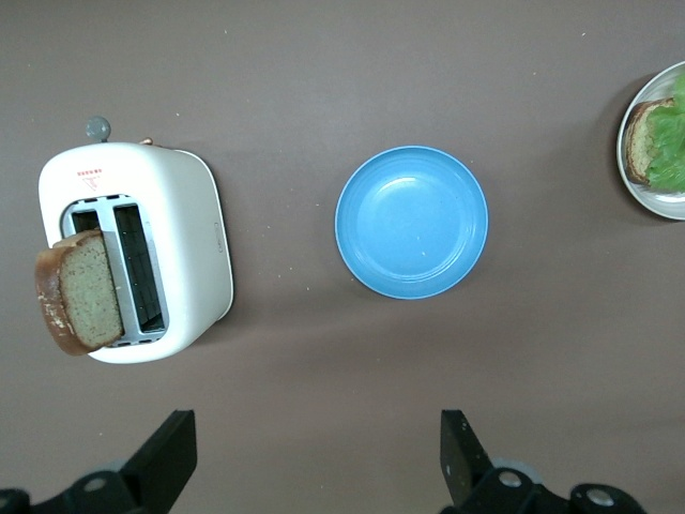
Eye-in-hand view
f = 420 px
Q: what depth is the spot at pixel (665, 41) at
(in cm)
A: Approximately 52.5 cm.
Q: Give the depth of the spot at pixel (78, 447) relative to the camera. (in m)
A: Somewhere near 0.615 m.
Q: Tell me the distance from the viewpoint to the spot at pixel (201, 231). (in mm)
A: Maybe 465 mm.
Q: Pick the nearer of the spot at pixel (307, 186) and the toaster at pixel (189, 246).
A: I'd say the toaster at pixel (189, 246).
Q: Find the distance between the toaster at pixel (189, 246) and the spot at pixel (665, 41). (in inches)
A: About 24.9 in, straight-line.
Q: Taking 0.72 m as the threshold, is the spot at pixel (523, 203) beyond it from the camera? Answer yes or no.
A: No
